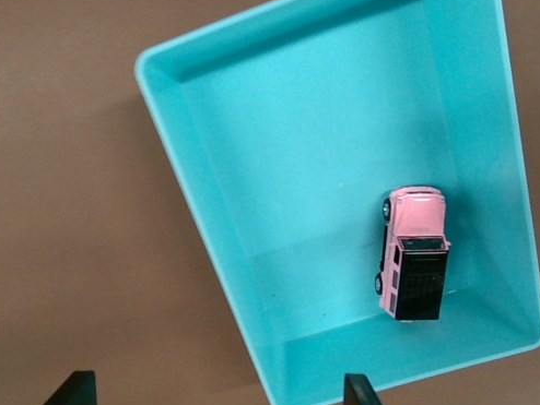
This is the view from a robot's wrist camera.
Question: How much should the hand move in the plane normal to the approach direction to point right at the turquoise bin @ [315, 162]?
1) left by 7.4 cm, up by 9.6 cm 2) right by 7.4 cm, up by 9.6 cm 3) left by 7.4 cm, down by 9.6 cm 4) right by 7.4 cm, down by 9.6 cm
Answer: 2

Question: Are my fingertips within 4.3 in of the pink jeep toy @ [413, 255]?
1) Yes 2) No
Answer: 2

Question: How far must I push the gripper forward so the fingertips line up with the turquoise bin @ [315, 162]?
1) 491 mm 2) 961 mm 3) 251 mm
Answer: 3

